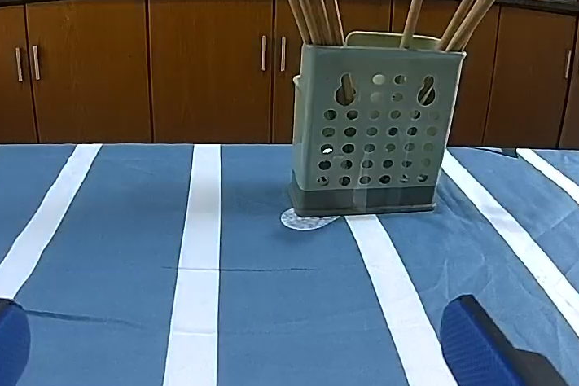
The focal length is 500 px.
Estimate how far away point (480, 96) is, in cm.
156.8
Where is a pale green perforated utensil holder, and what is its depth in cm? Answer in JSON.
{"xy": [374, 132], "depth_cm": 37.9}
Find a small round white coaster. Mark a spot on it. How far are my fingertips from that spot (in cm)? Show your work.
Where the fingertips would meet: at (236, 296), depth ≈ 13.1 cm
Small round white coaster: at (309, 222), depth ≈ 39.4 cm
Ahead = object depth - fingertip depth = 39.4 - 13.1 = 26.3 cm
Right of the fingertips ≈ 5.7 cm
Down from the fingertips ≈ 1.0 cm
Straight-line distance = √(ahead² + right² + down²) = √(26.3² + 5.7² + 1.0²) = 26.9 cm
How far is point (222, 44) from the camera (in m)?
1.439
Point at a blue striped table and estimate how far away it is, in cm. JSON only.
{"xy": [93, 368], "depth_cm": 24.4}
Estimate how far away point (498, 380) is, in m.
0.081
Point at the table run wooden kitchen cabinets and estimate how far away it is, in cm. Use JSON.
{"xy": [93, 75], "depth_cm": 144.1}
